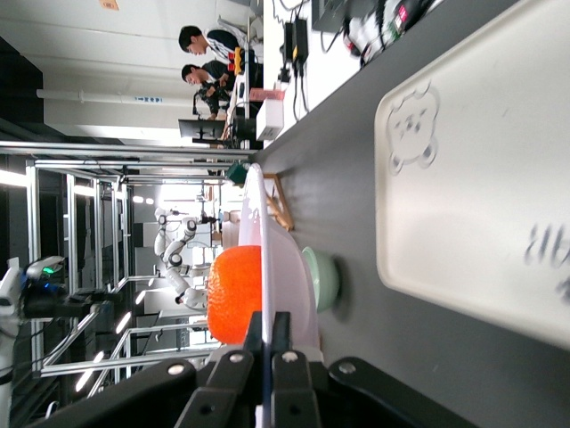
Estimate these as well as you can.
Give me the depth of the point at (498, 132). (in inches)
roughly 12.3 in
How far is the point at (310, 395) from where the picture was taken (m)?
roughly 0.093 m
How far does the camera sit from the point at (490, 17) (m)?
roughly 0.325 m
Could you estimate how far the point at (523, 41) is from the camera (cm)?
roughly 28.8 cm
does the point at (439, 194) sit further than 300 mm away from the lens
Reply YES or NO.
YES
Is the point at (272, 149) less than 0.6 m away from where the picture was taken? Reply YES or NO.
NO
